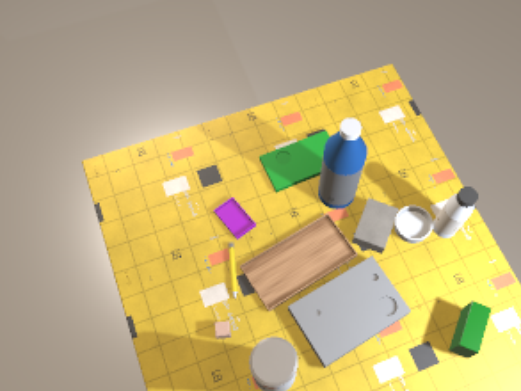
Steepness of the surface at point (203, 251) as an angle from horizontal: 0°
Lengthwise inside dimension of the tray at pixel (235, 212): 6.3 centimetres
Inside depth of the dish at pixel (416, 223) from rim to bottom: 1.4 centimetres
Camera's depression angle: 64°
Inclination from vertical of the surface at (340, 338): 90°
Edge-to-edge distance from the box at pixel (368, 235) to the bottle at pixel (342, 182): 2.4 centimetres
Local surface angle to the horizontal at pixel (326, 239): 0°
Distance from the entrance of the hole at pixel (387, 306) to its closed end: 0.4 centimetres
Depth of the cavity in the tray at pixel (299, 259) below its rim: 0.9 centimetres
